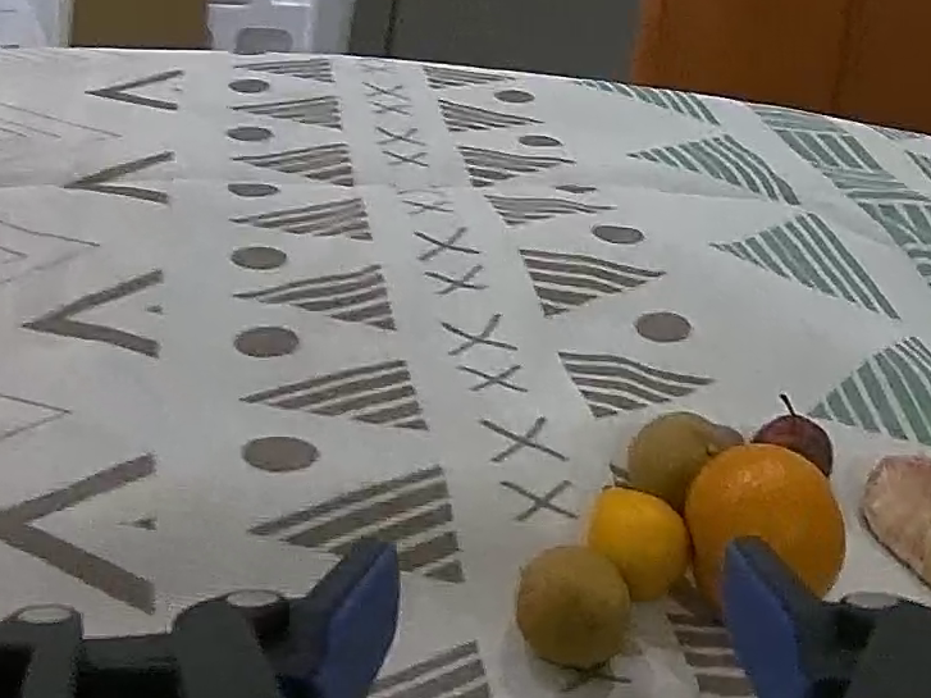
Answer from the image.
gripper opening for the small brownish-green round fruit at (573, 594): 1.0 in
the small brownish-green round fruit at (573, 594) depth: 7.8 in
